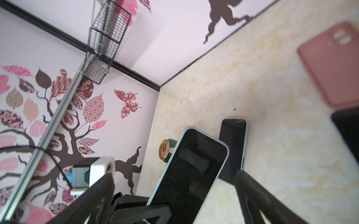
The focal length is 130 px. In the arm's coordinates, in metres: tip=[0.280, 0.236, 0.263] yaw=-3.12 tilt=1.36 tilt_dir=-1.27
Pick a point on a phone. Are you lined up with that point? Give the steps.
Phone: at (192, 170)
Going straight down, the gripper lands at: (294, 205)
Gap right in the image: about -0.055 m
Gap up in the image: about 0.033 m
Image right, in the arm's axes = (cos(yaw), sin(yaw)) = (cos(-3.12), sin(-3.12)) = (-1.000, -0.022)
Image up, in the arm's axes = (-sin(yaw), cos(yaw)) = (0.022, -1.000)
Move = gap right * image right + gap up * image up = -0.055 * (-1.000, -0.022) + 0.033 * (0.022, -1.000) = (0.056, -0.032) m
Target = tip + move = (0.280, 0.236) + (0.056, -0.032) = (0.336, 0.204) m
Distance to move = sqrt(0.056^2 + (-0.032)^2) = 0.064 m
Lined up (within 0.02 m)? 0.064 >= 0.02, so no
